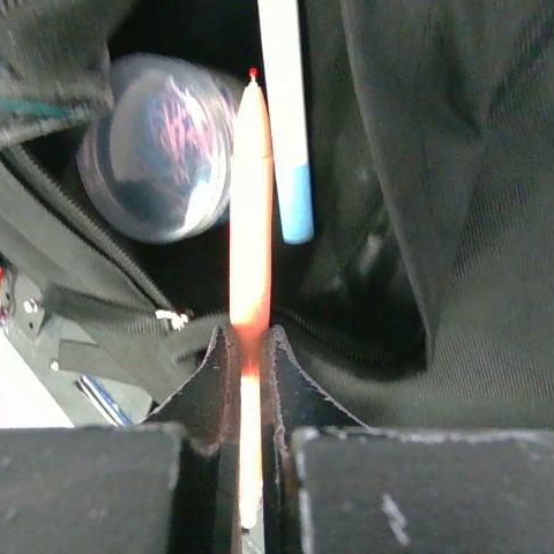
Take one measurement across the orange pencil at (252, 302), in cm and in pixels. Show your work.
True span ≈ 1.1 cm
Opposite edges: (230, 302), (271, 302)
Apparent span = 271 - 230 = 41 px
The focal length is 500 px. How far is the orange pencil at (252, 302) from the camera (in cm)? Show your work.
Distance from the camera = focal length * true span / apparent span = 500 * 1.1 / 41 = 13.4 cm
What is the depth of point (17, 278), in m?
0.43
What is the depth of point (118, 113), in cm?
17.4
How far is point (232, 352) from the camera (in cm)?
12.0
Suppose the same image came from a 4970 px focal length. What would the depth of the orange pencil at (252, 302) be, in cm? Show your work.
Distance from the camera = focal length * true span / apparent span = 4970 * 1.1 / 41 = 133.3 cm
